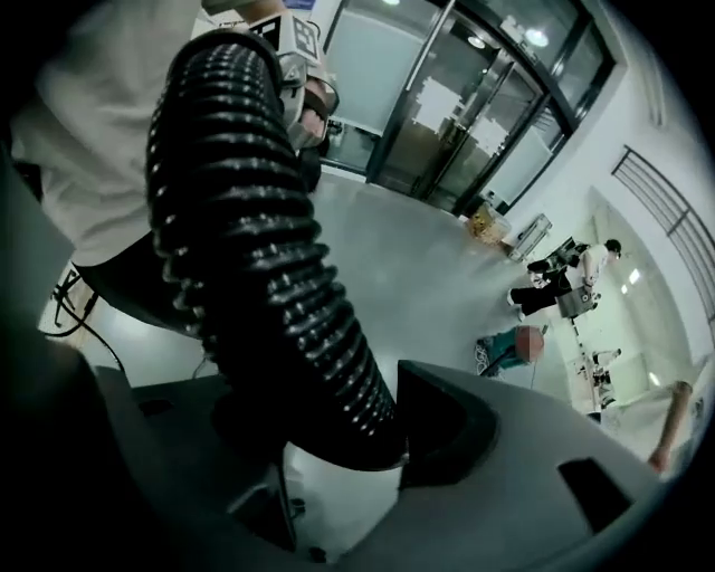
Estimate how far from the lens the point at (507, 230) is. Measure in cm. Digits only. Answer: 222.2
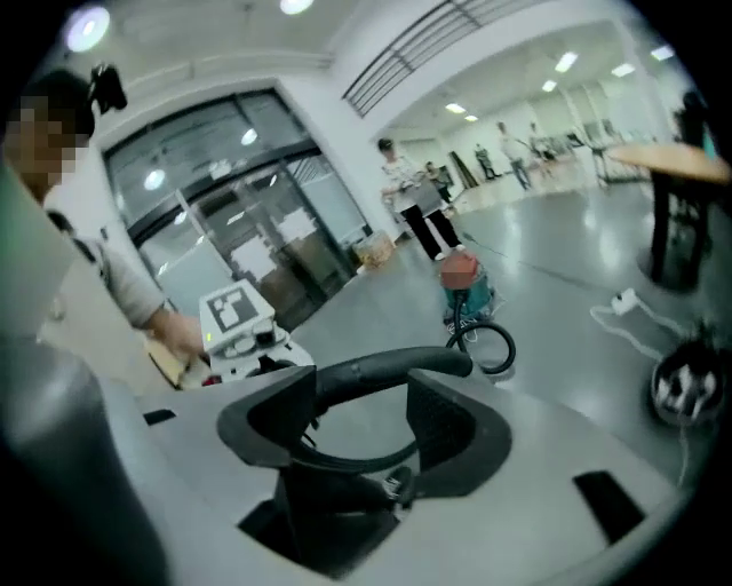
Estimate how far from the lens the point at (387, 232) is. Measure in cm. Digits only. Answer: 344.9
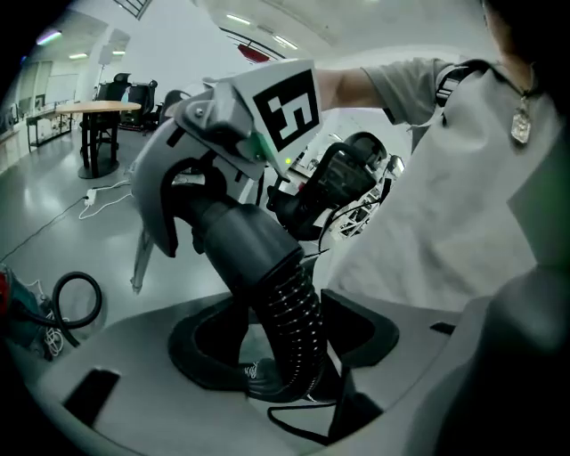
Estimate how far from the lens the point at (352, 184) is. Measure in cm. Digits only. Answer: 77.4
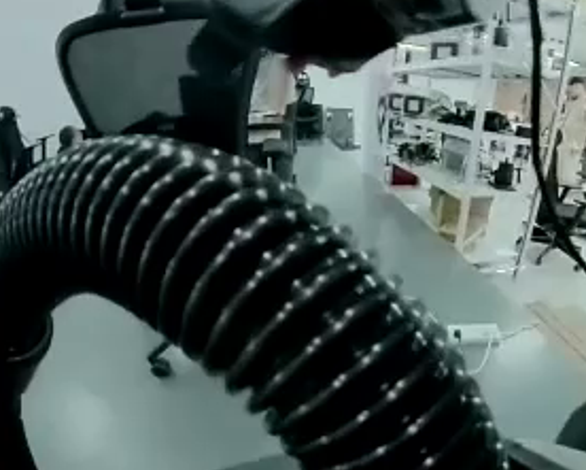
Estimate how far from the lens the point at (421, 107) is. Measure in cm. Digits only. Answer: 225.9
